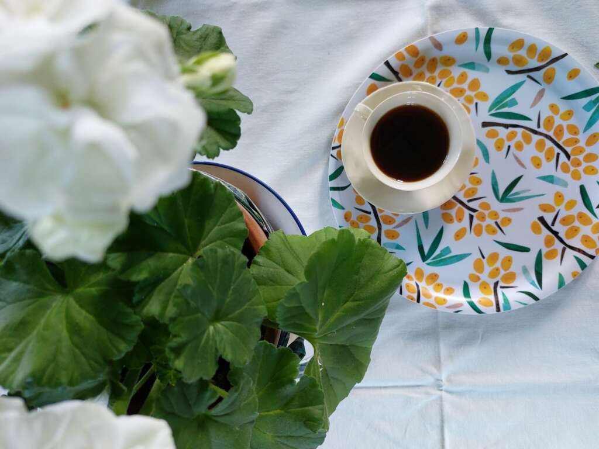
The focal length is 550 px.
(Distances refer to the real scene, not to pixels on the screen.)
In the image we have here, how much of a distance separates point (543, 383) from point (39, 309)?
0.66 m

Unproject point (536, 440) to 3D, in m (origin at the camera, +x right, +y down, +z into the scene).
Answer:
(0.32, 0.30, 0.76)

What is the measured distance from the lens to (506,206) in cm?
73

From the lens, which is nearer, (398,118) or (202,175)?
(202,175)

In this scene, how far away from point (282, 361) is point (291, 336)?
0.44 feet

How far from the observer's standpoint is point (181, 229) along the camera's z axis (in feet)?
1.20

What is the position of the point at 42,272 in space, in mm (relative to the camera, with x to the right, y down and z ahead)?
(-158, 30, 341)

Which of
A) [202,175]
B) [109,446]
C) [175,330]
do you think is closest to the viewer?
[109,446]

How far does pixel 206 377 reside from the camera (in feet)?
1.06

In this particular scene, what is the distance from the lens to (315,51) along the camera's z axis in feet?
2.40

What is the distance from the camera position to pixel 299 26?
73 cm

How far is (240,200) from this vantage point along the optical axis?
19.5 inches

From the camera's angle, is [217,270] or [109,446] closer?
[109,446]

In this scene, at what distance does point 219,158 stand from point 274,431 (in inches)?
15.8

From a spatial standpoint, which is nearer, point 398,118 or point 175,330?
point 175,330

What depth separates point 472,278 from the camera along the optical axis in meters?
0.74

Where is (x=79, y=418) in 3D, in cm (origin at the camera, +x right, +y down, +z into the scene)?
(-10, 9, 25)

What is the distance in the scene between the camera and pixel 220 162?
73 centimetres

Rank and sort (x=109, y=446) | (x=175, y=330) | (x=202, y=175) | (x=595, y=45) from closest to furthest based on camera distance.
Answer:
(x=109, y=446) < (x=175, y=330) < (x=202, y=175) < (x=595, y=45)

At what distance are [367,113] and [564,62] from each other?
26 cm

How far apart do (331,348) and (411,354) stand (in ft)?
1.10

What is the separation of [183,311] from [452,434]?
56 centimetres

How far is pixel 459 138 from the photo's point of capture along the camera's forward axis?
2.28 ft
